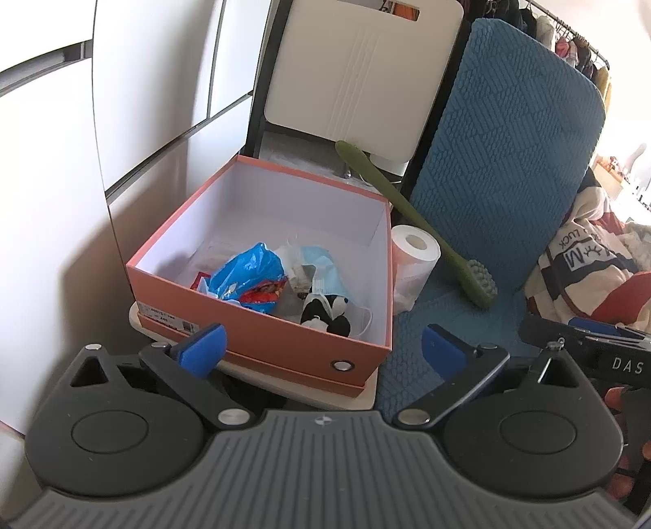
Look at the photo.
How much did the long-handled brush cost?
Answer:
The photo doesn't show what the brush cost.
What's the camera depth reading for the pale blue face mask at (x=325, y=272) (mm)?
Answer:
~448 millimeters
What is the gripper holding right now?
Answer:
The gripper isn't holding anything; its jaws are open and empty.
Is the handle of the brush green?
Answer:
Yes, it's green.
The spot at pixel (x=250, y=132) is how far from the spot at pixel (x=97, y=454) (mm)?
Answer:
~604 millimeters
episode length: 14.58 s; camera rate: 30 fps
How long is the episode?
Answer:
14.58 s
